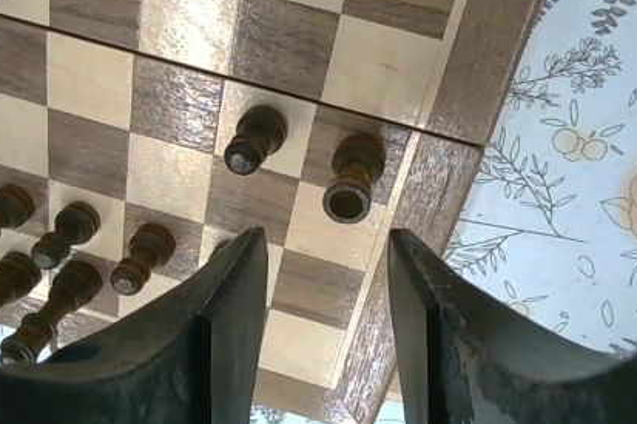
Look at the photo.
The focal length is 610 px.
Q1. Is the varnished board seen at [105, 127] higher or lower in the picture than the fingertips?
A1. The varnished board seen at [105, 127] is higher in the picture.

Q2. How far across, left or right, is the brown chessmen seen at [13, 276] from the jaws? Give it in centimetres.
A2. 12.3 cm to the left.

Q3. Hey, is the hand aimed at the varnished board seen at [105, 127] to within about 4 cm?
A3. nope

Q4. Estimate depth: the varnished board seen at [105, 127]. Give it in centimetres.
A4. I'd estimate 21.0 cm.

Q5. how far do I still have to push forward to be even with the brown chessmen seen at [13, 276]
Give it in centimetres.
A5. 3.9 cm forward.

